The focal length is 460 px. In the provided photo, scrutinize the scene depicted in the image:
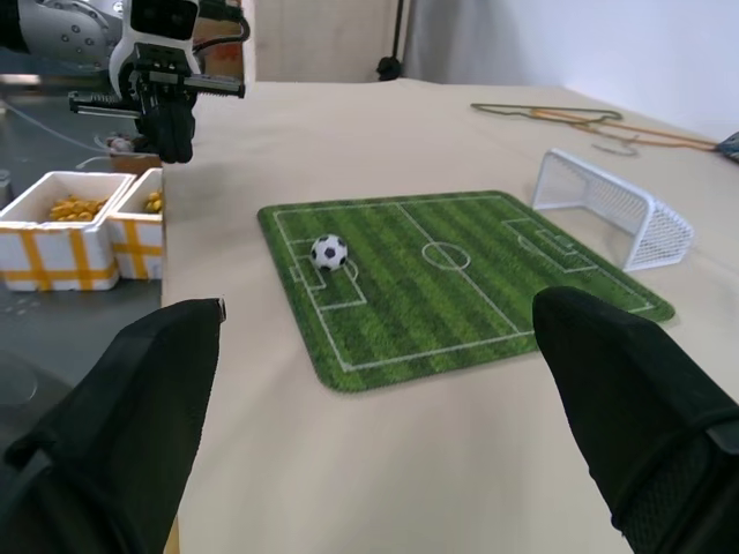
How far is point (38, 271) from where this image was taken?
141.9 centimetres

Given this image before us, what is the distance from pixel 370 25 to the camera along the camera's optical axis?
119.6 centimetres

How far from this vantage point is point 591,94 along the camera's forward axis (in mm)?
905

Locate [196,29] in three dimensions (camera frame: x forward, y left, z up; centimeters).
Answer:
(33.9, 12.5, 18.7)

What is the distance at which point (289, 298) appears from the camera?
264mm

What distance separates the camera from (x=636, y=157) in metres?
0.586

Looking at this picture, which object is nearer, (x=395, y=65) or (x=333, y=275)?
(x=333, y=275)

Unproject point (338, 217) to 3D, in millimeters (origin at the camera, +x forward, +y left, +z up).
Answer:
(357, 19, 47)

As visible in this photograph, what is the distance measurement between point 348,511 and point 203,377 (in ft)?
0.330

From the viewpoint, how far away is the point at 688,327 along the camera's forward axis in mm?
276

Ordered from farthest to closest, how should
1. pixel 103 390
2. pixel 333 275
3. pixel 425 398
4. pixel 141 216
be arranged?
pixel 141 216
pixel 333 275
pixel 425 398
pixel 103 390

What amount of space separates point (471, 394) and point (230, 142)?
15.43 inches

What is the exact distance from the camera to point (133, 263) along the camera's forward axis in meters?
1.519

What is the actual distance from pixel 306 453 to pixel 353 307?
97mm

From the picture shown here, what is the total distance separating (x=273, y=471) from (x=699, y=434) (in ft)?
0.489

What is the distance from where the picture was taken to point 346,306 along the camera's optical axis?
0.856 feet

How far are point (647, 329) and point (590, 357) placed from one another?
0.011 meters

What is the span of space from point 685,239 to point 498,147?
27.3cm

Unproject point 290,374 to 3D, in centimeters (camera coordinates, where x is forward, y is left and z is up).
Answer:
(21.5, 3.4, -4.6)

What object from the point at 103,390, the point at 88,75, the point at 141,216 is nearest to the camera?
the point at 103,390

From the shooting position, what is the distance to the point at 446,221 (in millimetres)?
367

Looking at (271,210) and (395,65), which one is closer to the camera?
(271,210)

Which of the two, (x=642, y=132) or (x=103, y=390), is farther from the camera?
(x=642, y=132)
